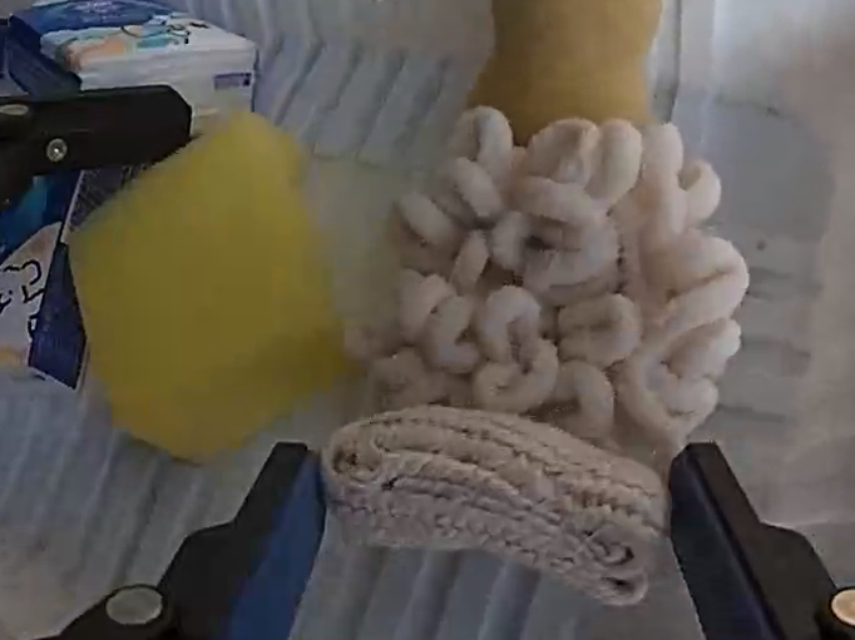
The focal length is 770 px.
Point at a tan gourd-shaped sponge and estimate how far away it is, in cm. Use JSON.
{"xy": [569, 21], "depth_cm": 13.5}
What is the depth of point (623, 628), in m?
0.13
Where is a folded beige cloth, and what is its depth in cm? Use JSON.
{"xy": [504, 496], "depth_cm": 10.9}
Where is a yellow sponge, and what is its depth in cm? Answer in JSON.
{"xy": [199, 286], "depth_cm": 15.5}
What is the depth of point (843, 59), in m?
0.16
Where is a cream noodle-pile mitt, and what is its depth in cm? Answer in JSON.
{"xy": [564, 271], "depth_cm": 13.1}
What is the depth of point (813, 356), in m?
0.15
